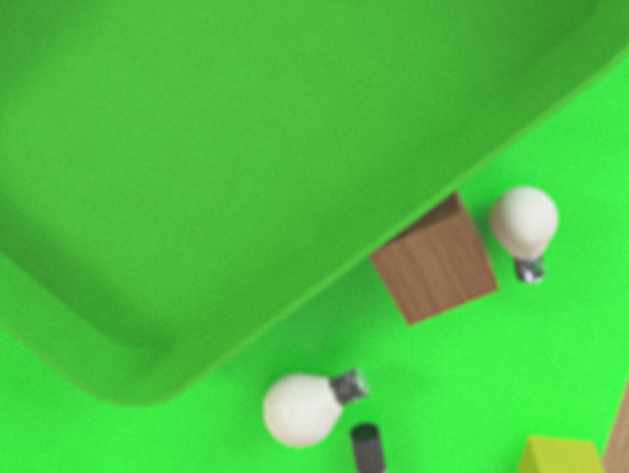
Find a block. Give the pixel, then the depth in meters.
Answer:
(436, 263), 0.362 meters

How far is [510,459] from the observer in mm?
462

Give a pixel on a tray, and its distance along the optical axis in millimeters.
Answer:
[231, 57], 355 millimeters

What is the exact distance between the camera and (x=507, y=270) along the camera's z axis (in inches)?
16.10

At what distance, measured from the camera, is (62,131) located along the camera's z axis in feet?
1.206

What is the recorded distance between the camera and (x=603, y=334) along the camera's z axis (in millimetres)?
427

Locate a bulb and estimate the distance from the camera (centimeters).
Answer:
(524,229), 37.1 centimeters

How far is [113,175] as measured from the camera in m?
0.378

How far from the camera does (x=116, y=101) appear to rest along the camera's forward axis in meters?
0.362

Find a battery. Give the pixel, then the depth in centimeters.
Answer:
(370, 471), 44.5 centimeters
